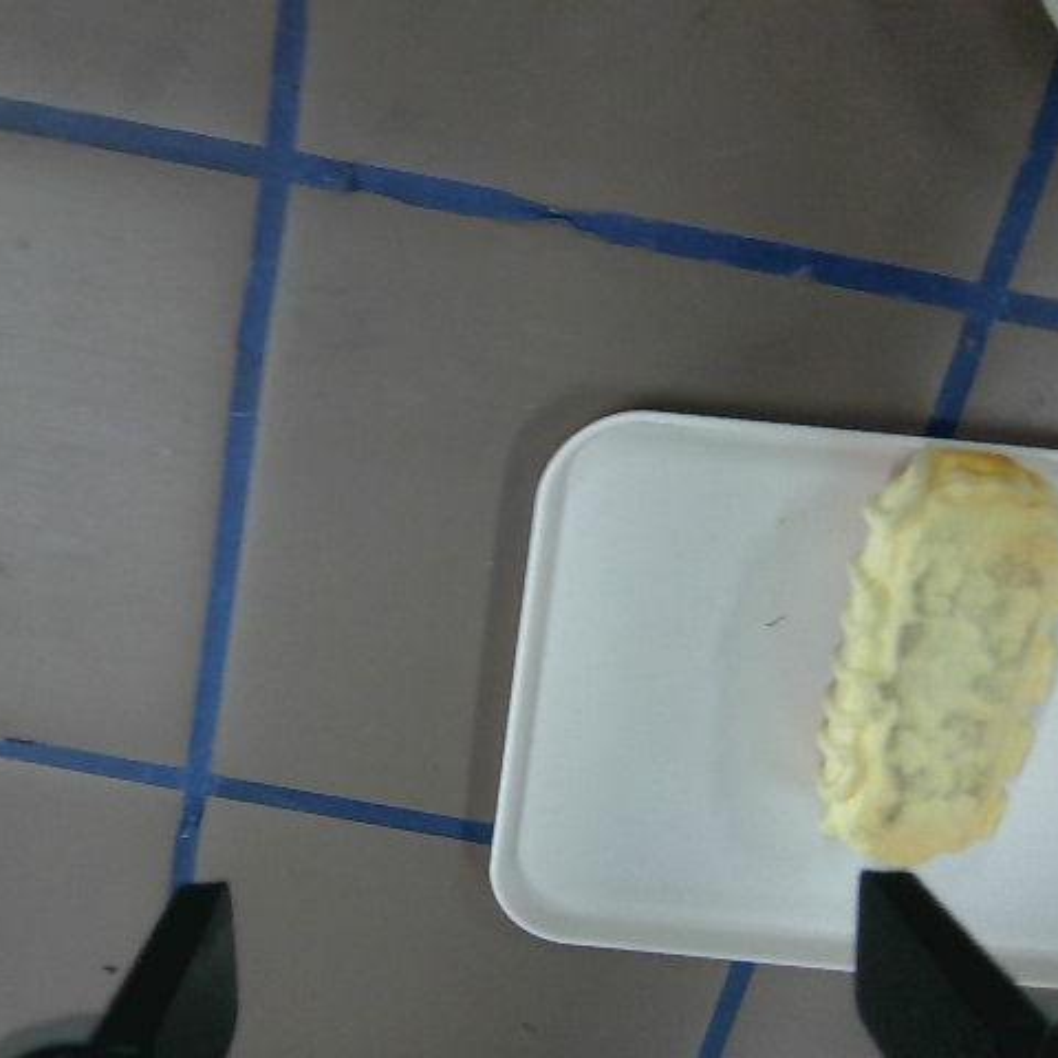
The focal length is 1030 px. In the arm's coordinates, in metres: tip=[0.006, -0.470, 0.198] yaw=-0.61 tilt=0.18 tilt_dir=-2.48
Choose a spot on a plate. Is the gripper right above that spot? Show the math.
Plate: at (695, 541)
Going straight down, the gripper lands at: (526, 523)
Error right in the image: about 0.060 m
Error up in the image: about -0.007 m
Image right, in the arm's axes = (cos(yaw), sin(yaw)) = (cos(-0.61), sin(-0.61)) = (0.820, -0.573)
Image up, in the arm's axes = (-sin(yaw), cos(yaw)) = (0.573, 0.820)
Move = error right * image right + error up * image up = 0.060 * (0.820, -0.573) + (-0.007) * (0.573, 0.820) = (0.045, -0.040) m
Target = tip + move = (0.006, -0.470) + (0.045, -0.040) = (0.051, -0.510) m
Distance to move = sqrt(0.045^2 + (-0.040)^2) = 0.060 m
Lined up (within 0.02 m)? 0.060 >= 0.02, so no
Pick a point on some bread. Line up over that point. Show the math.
Bread: at (966, 567)
Going straight down, the gripper lands at: (526, 523)
Error right in the image: about 0.137 m
Error up in the image: about -0.003 m
Image right, in the arm's axes = (cos(yaw), sin(yaw)) = (cos(-0.61), sin(-0.61)) = (0.820, -0.573)
Image up, in the arm's axes = (-sin(yaw), cos(yaw)) = (0.573, 0.820)
Move = error right * image right + error up * image up = 0.137 * (0.820, -0.573) + (-0.003) * (0.573, 0.820) = (0.111, -0.081) m
Target = tip + move = (0.006, -0.470) + (0.111, -0.081) = (0.117, -0.551) m
Distance to move = sqrt(0.111^2 + (-0.081)^2) = 0.137 m
Lined up before the move (within 0.02 m)? 0.137 >= 0.02, so no
